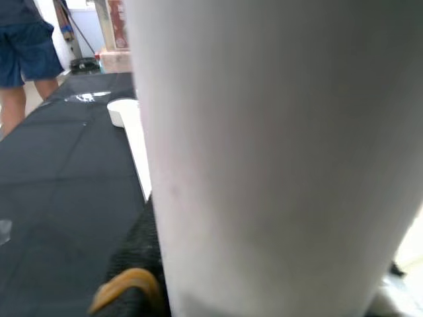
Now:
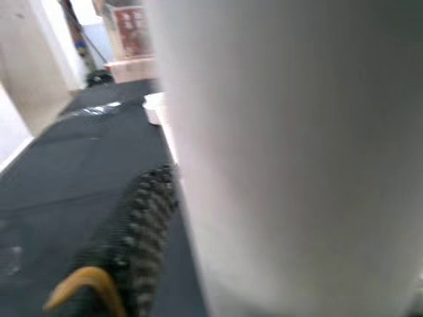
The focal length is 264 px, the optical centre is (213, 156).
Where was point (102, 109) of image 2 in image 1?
[90, 96]
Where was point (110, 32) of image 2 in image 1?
[102, 20]
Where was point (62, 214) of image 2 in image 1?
[50, 192]
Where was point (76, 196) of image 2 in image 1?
[64, 177]
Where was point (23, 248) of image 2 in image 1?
[12, 222]
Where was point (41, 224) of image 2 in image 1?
[29, 199]
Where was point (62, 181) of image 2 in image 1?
[50, 162]
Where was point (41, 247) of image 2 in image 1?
[30, 220]
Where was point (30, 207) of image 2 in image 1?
[17, 184]
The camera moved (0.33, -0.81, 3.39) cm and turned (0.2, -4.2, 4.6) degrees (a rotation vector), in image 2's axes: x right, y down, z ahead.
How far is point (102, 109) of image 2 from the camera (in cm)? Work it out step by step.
Same point in image 1: (90, 96)
Lens distortion: small
Without the rotation = (90, 96) rotated by (-0.2, 4.2, -4.6) degrees = (109, 108)
Parallax in x = 109 - 102 = 7 px, too small to triangulate
Depth by eye: about 63.6 cm
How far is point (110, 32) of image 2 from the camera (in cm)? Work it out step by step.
Same point in image 1: (102, 20)
Lens distortion: small
Without the rotation = (102, 20) rotated by (-0.2, 4.2, -4.6) degrees = (114, 33)
Parallax in x = 114 - 110 = 4 px, too small to triangulate
Depth by eye: about 106.6 cm
